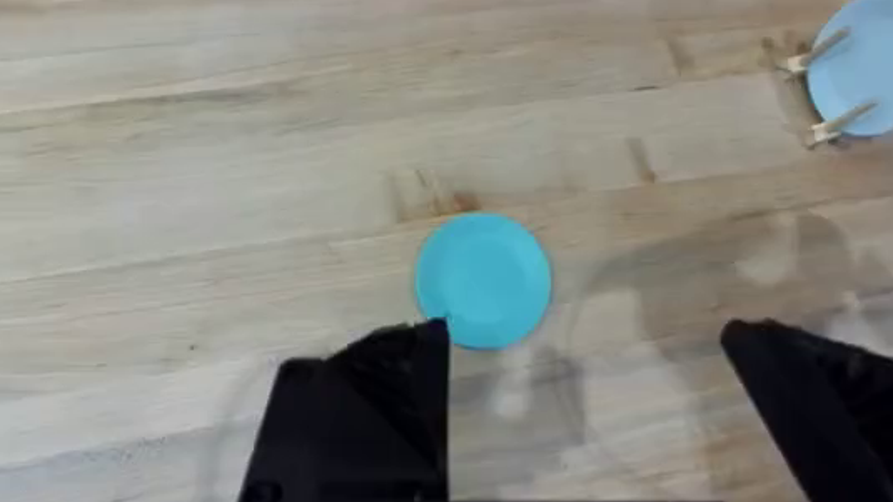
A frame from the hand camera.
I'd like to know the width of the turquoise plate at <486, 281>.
About 11.5 cm across.
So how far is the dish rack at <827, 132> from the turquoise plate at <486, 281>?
Looks like 34.5 cm.
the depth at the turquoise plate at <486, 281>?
Roughly 51.2 cm.
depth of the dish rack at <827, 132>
Maybe 55.6 cm.
